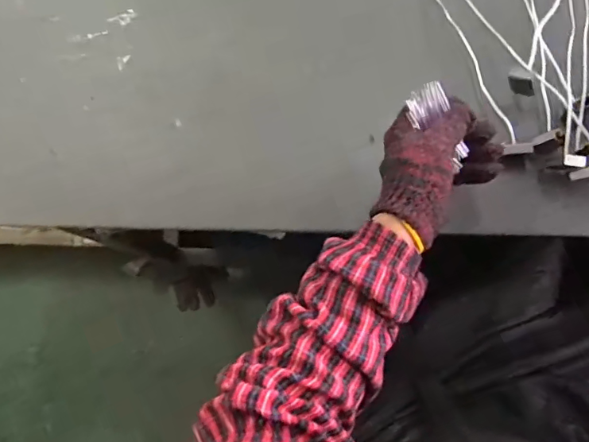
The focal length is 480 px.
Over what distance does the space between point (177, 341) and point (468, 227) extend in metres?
0.977

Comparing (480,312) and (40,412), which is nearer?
(480,312)

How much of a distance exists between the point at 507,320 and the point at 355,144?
293 millimetres

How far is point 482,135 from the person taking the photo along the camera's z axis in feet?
1.419

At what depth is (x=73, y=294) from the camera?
1.338 metres

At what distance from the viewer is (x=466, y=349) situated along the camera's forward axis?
56.4 cm

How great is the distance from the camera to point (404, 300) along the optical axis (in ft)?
1.223

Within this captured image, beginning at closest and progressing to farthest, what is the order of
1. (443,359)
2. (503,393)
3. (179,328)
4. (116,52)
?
(503,393)
(443,359)
(116,52)
(179,328)

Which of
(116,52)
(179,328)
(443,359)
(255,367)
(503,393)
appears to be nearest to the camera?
(255,367)

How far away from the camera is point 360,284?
1.187ft

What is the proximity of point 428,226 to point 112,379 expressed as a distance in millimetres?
1164

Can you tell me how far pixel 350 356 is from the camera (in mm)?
357

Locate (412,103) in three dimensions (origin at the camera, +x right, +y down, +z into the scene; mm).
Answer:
(106, -103, 413)

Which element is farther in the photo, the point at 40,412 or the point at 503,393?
the point at 40,412

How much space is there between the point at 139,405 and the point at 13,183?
0.860m

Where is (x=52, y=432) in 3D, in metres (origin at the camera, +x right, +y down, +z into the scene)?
(-0.613, 0.552, 1.357)

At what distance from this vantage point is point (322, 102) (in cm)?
55.9

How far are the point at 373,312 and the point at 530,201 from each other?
24.7cm

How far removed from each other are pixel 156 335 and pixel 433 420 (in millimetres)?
978

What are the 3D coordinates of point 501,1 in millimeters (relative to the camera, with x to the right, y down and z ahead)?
(237, -249, 517)

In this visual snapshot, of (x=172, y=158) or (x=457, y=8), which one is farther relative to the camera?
(x=172, y=158)

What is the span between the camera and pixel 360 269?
1.193ft

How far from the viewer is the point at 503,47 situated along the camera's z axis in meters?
0.507
